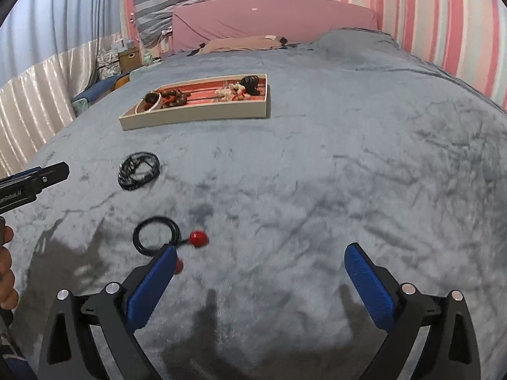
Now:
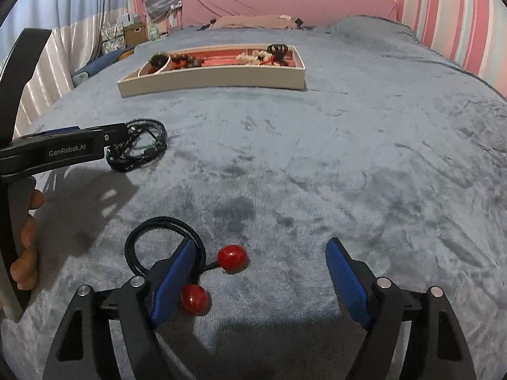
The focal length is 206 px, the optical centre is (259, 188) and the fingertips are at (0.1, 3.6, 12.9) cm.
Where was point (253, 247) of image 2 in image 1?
[211, 232]
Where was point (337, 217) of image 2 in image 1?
[268, 214]
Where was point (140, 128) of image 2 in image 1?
[140, 159]
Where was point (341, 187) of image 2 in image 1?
[276, 193]
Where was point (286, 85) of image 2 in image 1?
[252, 115]
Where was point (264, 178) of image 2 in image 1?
[222, 190]
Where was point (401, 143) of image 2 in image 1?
[339, 154]
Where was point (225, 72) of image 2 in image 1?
[203, 109]
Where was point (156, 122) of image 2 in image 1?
[151, 154]
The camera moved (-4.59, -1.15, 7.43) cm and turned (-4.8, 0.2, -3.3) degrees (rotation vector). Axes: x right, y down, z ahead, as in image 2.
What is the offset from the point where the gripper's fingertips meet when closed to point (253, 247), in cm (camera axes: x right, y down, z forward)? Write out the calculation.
In image 1: (211, 232)
Lens distortion: small
Corrected for the turn = (211, 232) rotated by (4.8, -0.2, 3.3) degrees = (209, 211)
Shift in x = 209 - 253 = -44 px
Pixels from centre = 209 - 259 = -50 px
Depth = (focal length · move right - pixels from centre · move ahead) / shift = (206 · (-4.59) - (-50) · 7.43) / (-44) = (-945.54 - (-371.5)) / (-44) = -574.04 / (-44) = 13.0 cm
Right of the camera = (x - centre x) · depth / focal length = (253 - 259) · 13.0 / 206 = -0.4 cm
Down from the camera = (y - centre y) · depth / focal length = (247 - 188) · 13.0 / 206 = 3.7 cm
Offset = (right, down, depth) - fingertips = (-0.4, 3.7, 13.0) - (0.1, 3.6, 12.9) = (-0.5, 0.1, 0.1) cm
Between the fingers? yes
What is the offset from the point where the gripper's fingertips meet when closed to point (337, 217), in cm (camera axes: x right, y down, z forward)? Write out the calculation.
In image 1: (268, 214)
Lens distortion: small
Corrected for the turn = (268, 214) rotated by (4.8, -0.2, 3.3) degrees = (266, 197)
Shift in x = 266 - 337 = -71 px
Pixels from centre = 266 - 259 = 7 px
Depth = (focal length · move right - pixels from centre · move ahead) / shift = (206 · (-4.59) - 7 · 7.43) / (-71) = (-945.54 - 52.01) / (-71) = -997.55 / (-71) = 14.0 cm
Right of the camera ≈ 5.7 cm
Down from the camera ≈ 2.1 cm
Offset = (right, down, depth) - fingertips = (5.7, 2.1, 14.0) - (0.1, 3.6, 12.9) = (5.6, -1.5, 1.1) cm
Between the fingers? no
